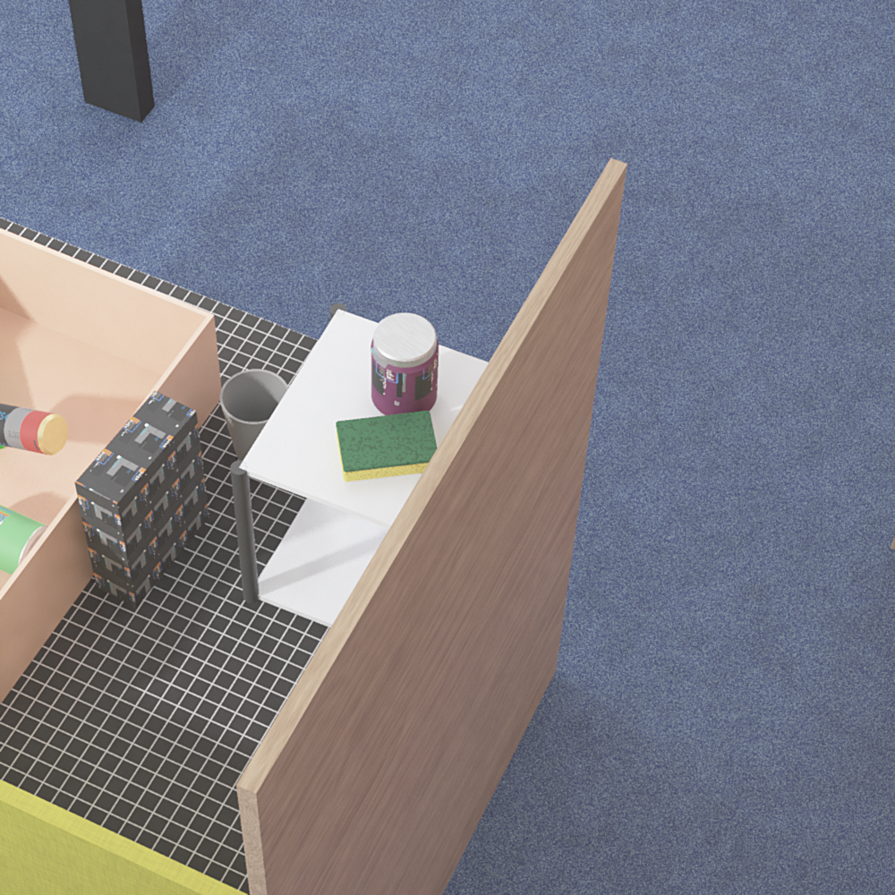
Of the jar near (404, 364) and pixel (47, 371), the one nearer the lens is the jar near (404, 364).
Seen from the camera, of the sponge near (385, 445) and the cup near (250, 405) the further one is the cup.
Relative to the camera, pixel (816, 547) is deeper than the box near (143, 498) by 0.9 meters.
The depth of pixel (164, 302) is 2.6 meters.
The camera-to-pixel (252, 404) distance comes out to 2.6 meters.
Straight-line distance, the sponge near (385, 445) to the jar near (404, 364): 0.1 meters.
